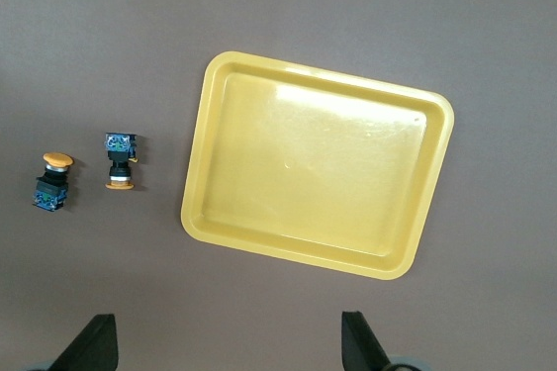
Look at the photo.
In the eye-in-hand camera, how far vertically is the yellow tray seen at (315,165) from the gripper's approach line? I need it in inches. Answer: Up: 1.4 inches
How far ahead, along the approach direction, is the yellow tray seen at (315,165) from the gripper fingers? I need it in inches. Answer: Approximately 15.1 inches
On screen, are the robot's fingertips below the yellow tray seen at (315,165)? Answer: Yes
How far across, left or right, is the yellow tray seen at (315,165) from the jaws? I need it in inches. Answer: Right: 3.9 inches
